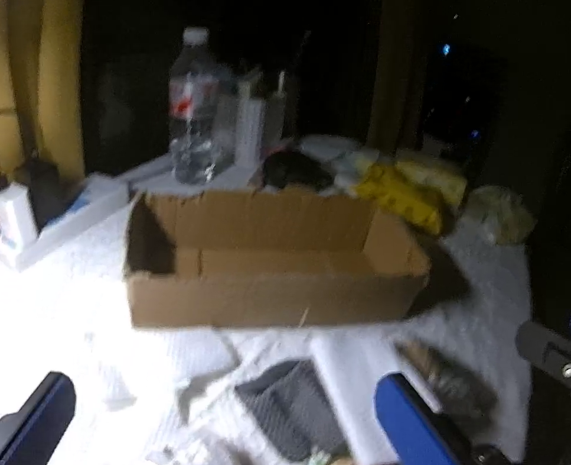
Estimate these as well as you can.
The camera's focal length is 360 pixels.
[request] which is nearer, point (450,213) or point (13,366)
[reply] Point (13,366) is the nearer one.
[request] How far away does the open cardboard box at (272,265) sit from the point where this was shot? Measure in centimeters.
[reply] That's 38.6 cm.
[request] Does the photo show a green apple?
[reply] no
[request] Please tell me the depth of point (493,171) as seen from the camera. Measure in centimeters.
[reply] It's 194.9 cm away.
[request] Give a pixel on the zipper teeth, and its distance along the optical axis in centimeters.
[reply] I don't see any zipper teeth in this image.
